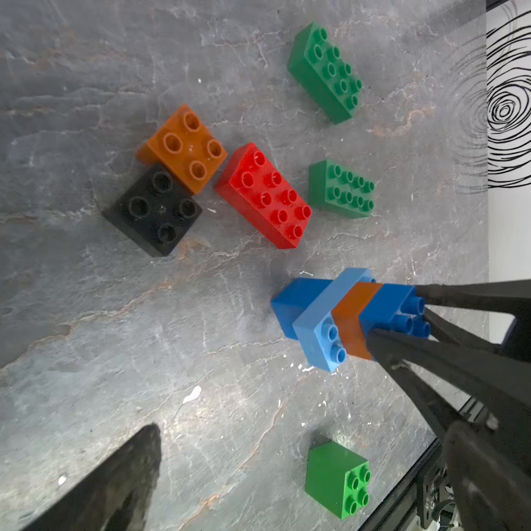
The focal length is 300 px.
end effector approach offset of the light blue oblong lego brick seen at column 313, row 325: 0.078 m
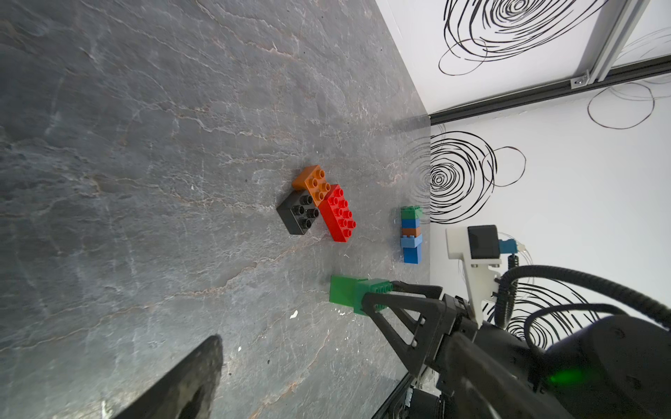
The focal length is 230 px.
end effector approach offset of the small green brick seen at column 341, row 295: 0.153 m
